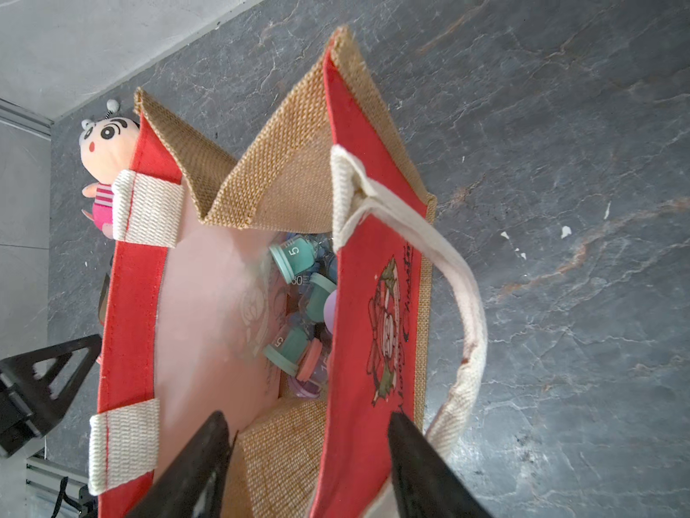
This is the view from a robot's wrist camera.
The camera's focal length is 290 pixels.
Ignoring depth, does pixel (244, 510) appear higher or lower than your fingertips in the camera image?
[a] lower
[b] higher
[a]
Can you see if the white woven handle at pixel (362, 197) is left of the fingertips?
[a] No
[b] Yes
[a]
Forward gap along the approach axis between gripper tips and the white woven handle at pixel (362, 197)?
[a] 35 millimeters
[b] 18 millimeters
[a]
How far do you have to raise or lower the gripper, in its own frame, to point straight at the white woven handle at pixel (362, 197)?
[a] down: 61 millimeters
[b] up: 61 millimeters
[b]
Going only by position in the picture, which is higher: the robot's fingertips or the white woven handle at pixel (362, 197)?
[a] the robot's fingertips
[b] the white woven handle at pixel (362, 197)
[b]
